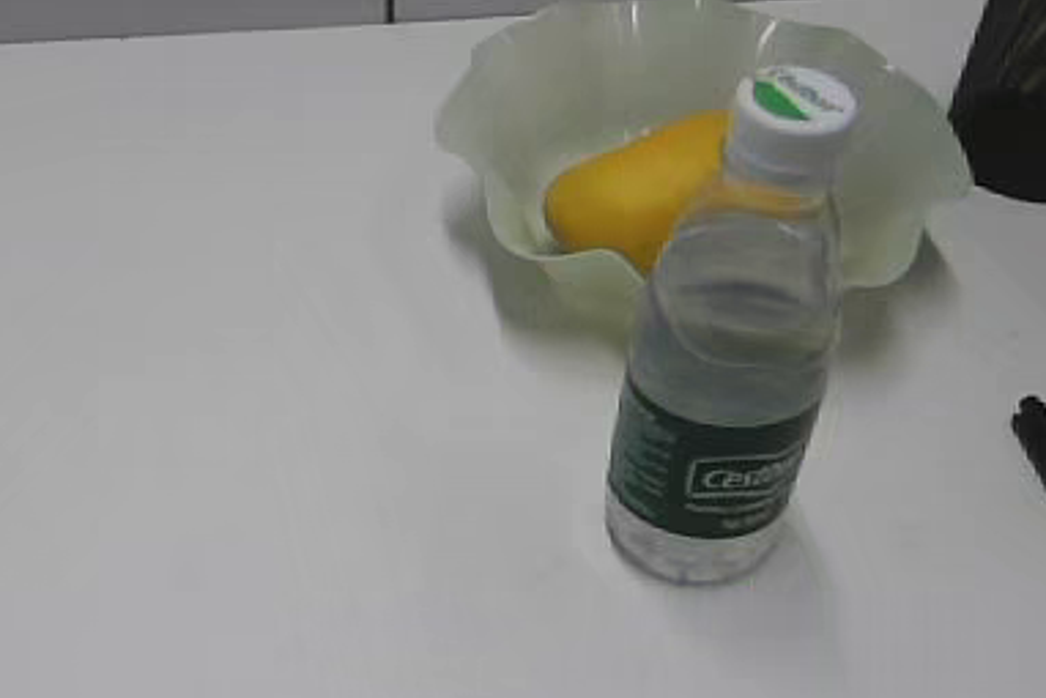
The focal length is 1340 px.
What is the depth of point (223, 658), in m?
0.42
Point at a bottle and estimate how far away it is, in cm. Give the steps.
Position in the image: (737, 321)
Opposite edges: (641, 304), (831, 344)
Apparent size = sqrt((831 - 641)**2 + (344 - 304)**2) = 194 px
Physical size ~ 5.6 cm
Distance = focal length * physical size / apparent size = 1340 * 5.6 / 194 = 38.7 cm
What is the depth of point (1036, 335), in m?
0.55
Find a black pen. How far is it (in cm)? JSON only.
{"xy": [1036, 425], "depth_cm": 50.2}
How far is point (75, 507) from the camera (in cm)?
46.5
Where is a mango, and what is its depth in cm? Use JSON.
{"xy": [622, 198], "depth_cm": 52.8}
